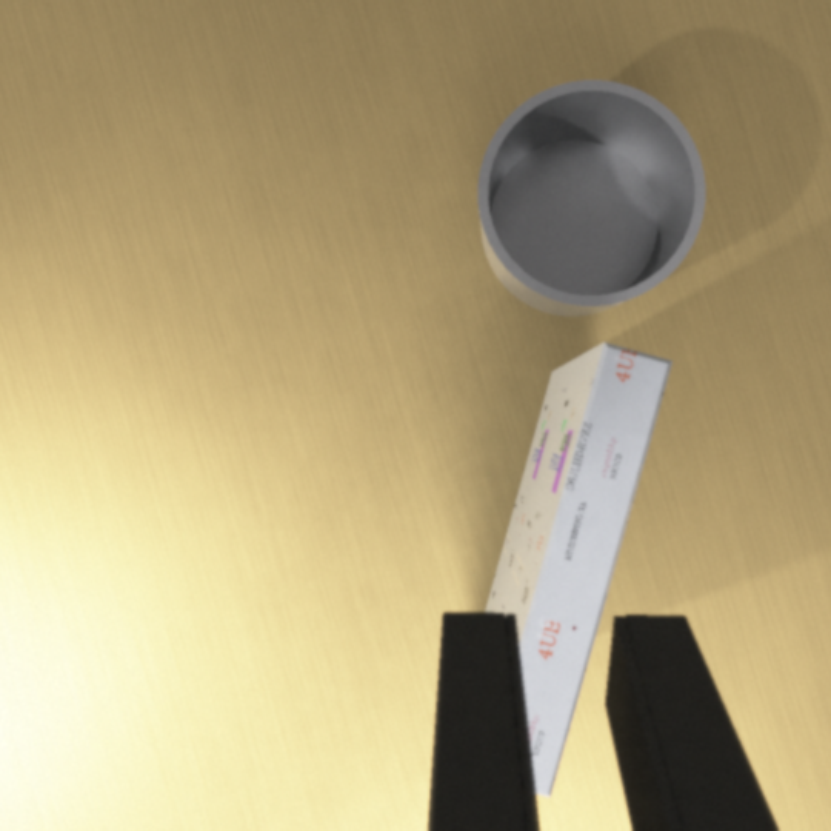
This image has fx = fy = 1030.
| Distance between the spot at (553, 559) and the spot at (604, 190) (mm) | 134 |
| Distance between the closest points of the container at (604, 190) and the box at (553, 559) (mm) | 14 |
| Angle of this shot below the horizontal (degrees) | 88 |
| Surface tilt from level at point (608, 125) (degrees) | 87 |
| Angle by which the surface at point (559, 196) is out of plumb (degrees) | 90 |
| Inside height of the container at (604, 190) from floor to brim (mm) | 37 |
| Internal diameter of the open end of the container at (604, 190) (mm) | 49 |
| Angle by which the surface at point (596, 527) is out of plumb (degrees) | 90 |
